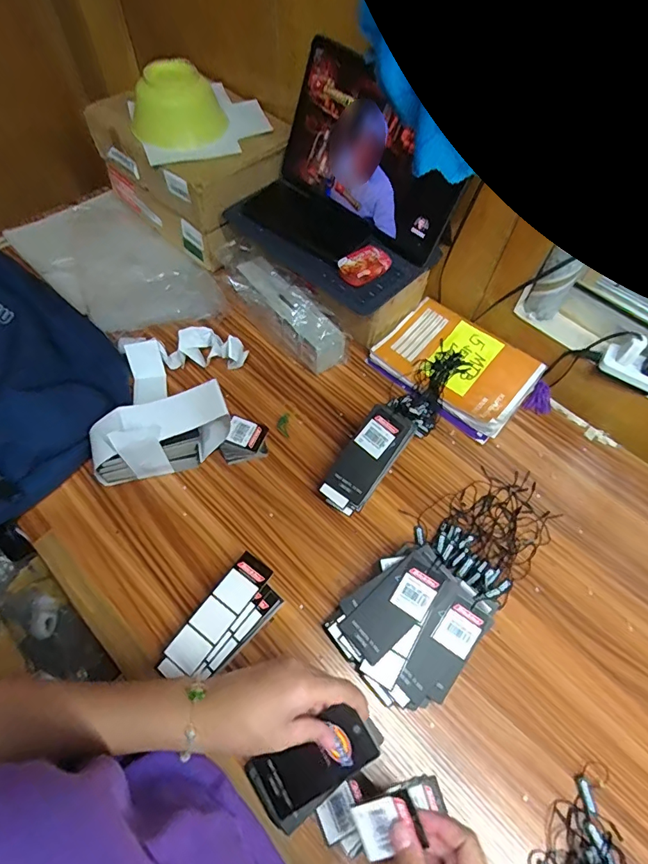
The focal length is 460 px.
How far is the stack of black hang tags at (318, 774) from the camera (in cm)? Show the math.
Edge pixels: (265, 811), (370, 719)
Real span: about 11.7 cm
Span in pixels = sqrt((370 - 265)^2 + (811 - 719)^2) = 140 px
Distance = focal length * real span / span in pixels = 460 * 11.7 / 140 = 38.4 cm
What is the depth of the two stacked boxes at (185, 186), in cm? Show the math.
Edge pixels: (96, 101), (244, 198)
Real span: about 28.3 cm
Span in pixels = sqrt((244 - 96)^2 + (198 - 101)^2) = 177 px
Distance = focal length * real span / span in pixels = 460 * 28.3 / 177 = 73.5 cm
